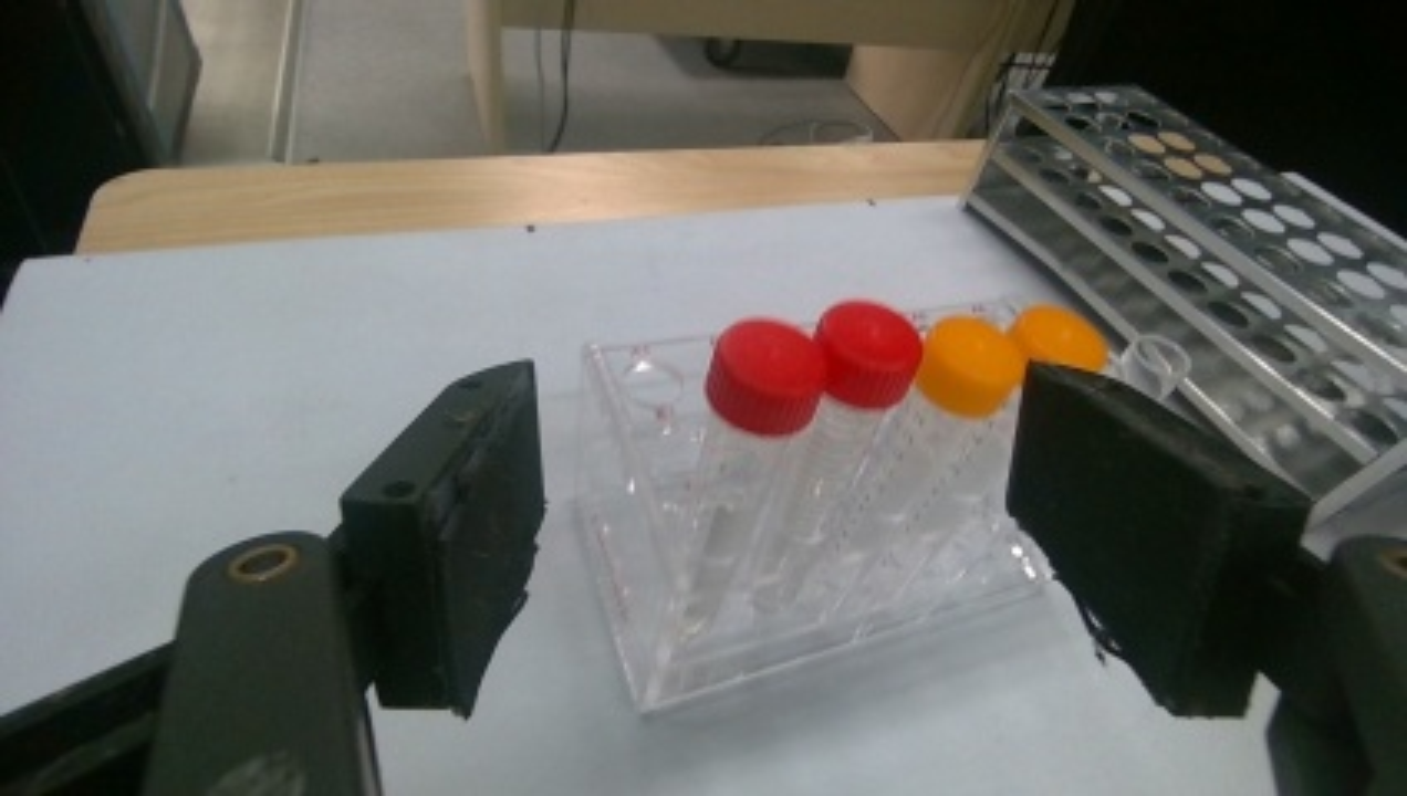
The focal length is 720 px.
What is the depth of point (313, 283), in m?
0.303
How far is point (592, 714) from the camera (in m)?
0.203
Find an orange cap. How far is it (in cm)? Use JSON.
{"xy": [973, 363], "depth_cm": 14.5}
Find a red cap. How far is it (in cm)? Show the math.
Position in the image: (764, 386)
Edge pixels: (710, 363), (820, 391)
Size in the image = √((820 - 710)² + (391 - 363)²) = 114 px
True size ≈ 2.0 cm
Distance = focal length × true size / size in the image = 720 × 2.0 / 114 = 12.6 cm
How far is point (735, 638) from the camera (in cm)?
22.0
